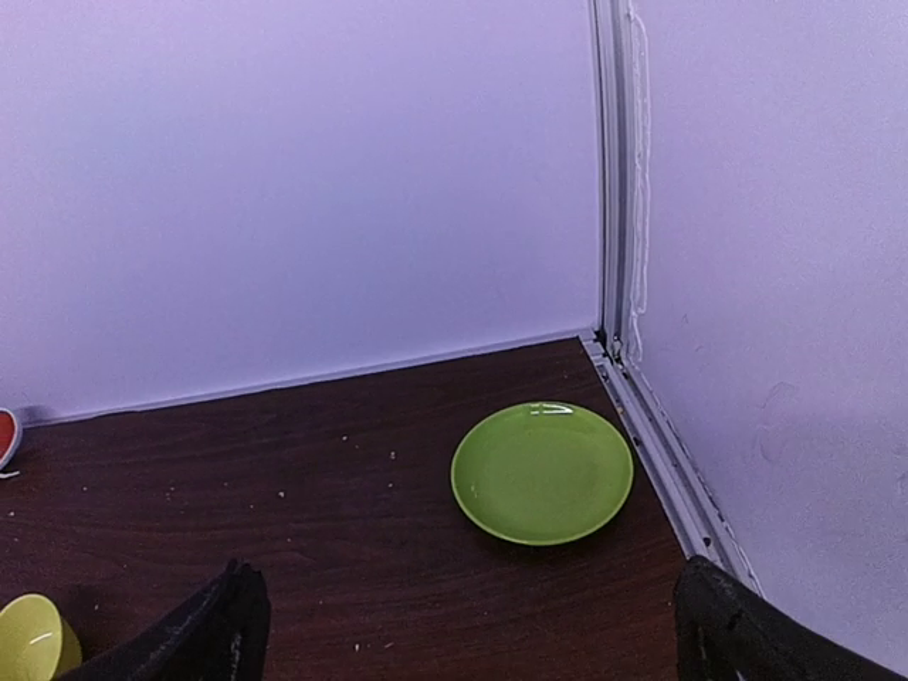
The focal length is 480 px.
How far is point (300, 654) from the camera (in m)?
0.28
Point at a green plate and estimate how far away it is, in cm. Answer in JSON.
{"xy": [544, 471], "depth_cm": 38.2}
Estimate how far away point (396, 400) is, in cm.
49.6
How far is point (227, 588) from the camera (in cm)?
8.0
